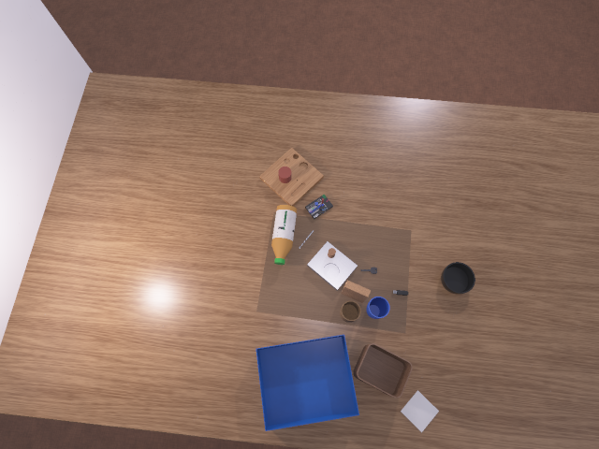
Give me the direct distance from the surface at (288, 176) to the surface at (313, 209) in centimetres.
12.6 cm
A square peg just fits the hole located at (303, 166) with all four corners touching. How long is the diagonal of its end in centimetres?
2.9 cm
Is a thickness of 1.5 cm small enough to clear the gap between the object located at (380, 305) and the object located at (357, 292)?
no
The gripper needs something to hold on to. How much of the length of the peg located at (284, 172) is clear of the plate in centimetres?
3.8 cm
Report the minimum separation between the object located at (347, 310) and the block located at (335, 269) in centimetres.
4.4 cm
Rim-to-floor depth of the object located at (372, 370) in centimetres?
7.8 cm
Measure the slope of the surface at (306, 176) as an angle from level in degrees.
0°
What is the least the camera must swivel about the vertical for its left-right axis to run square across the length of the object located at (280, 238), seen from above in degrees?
8°
